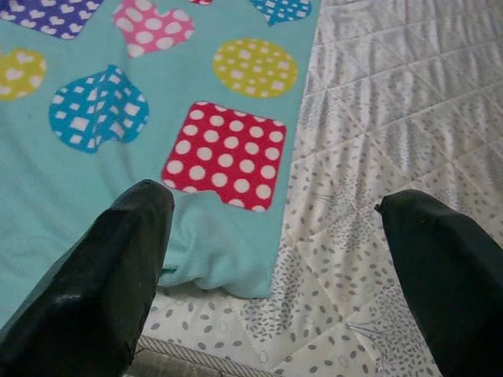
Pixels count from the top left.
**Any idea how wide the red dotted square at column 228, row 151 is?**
Width-wise, the red dotted square at column 228, row 151 comes in at 13.9cm.

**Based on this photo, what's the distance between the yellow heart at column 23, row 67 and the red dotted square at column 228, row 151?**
The direct distance between the yellow heart at column 23, row 67 and the red dotted square at column 228, row 151 works out to 29.4cm.

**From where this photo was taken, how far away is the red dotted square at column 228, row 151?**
The red dotted square at column 228, row 151 appears at a camera distance of 42.3cm.

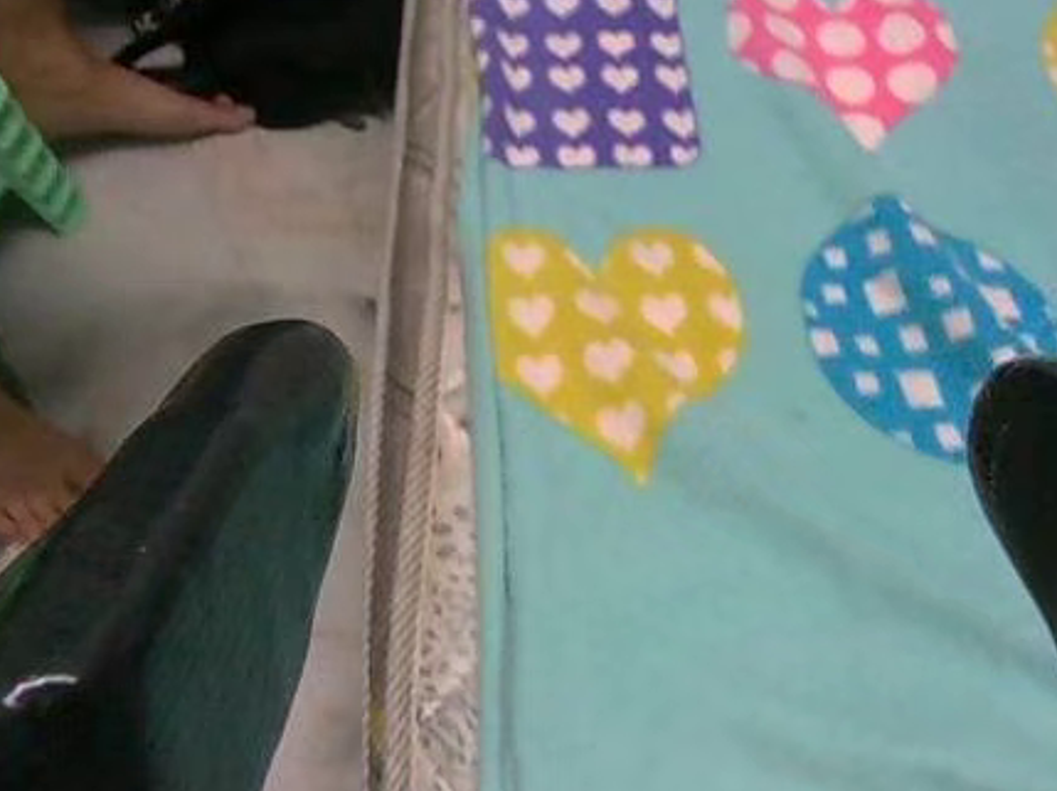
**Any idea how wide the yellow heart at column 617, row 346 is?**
Width-wise, the yellow heart at column 617, row 346 comes in at 12.5cm.

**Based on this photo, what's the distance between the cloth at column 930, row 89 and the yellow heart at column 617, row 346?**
The direct distance between the cloth at column 930, row 89 and the yellow heart at column 617, row 346 works out to 24.0cm.

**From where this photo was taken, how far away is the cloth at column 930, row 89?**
The cloth at column 930, row 89 appears at a camera distance of 54.0cm.

